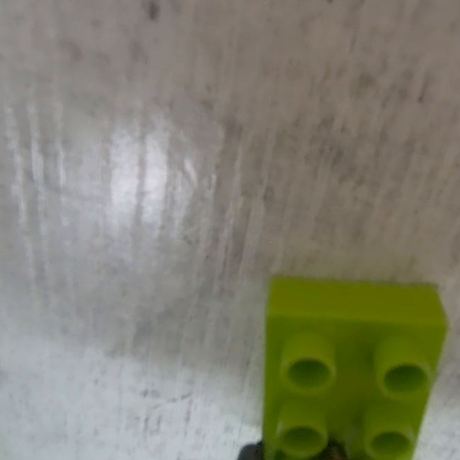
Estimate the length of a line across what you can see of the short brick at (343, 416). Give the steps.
True size: about 3.1 cm
Edge pixels: (263, 413), (423, 419)
Size in the image = sqrt((423 - 263)^2 + (419 - 413)^2) = 160 px
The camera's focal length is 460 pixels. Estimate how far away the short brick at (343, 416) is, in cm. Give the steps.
Depth = focal length * true size / size in the image = 460 * 3.1 / 160 = 8.9 cm
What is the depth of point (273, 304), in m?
0.081
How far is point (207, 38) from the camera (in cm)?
6.9
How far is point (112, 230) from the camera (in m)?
0.083
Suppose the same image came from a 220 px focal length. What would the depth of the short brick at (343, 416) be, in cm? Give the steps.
Depth = focal length * true size / size in the image = 220 * 3.1 / 160 = 4.3 cm
